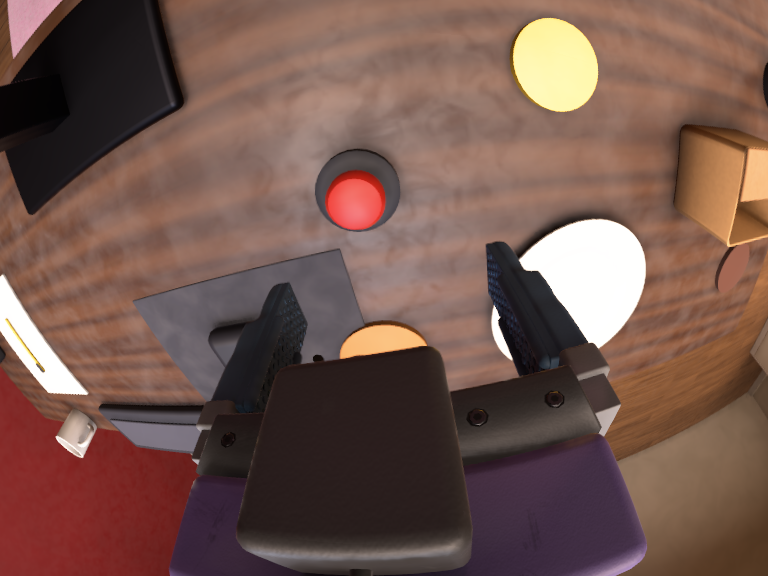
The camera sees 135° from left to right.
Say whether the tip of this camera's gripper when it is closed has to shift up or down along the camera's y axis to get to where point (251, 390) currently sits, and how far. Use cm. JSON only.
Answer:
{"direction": "down", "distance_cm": 3.5}

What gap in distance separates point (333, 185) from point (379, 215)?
0.04 m

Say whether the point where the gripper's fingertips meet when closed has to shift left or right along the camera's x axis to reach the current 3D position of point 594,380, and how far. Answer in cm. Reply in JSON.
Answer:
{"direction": "right", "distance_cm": 5.3}

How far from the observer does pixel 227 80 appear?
20.3 centimetres

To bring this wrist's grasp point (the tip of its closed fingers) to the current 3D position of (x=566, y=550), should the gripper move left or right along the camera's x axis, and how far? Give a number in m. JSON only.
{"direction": "right", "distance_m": 0.027}

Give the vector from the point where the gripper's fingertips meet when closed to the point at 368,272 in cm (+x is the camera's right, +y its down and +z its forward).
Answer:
(-1.8, -1.4, 14.8)

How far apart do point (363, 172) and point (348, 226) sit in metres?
0.04

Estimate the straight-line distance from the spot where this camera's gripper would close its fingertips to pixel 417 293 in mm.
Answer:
164

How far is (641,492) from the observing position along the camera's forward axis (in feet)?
6.71

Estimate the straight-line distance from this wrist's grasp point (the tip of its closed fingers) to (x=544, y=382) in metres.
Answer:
0.10

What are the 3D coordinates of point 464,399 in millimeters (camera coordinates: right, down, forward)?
(18, 25, 69)

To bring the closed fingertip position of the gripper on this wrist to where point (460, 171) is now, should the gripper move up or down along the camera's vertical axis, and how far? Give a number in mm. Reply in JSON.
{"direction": "up", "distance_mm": 95}

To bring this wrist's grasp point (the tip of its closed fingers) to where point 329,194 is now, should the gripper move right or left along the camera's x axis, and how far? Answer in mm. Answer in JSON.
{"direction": "left", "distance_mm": 42}

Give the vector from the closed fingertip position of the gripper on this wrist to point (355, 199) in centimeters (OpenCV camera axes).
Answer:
(-2.3, -6.1, 6.2)

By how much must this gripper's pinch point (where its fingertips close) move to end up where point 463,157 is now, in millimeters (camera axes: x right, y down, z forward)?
(61, -105, 87)

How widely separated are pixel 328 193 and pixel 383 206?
0.133 ft

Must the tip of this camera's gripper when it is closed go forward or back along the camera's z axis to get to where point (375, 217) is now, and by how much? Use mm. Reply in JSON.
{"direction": "forward", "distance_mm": 73}

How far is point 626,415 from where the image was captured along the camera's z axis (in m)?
1.88

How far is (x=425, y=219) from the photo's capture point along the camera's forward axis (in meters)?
0.28

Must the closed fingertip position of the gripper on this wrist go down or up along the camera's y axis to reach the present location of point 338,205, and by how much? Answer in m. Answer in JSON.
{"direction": "up", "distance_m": 0.057}
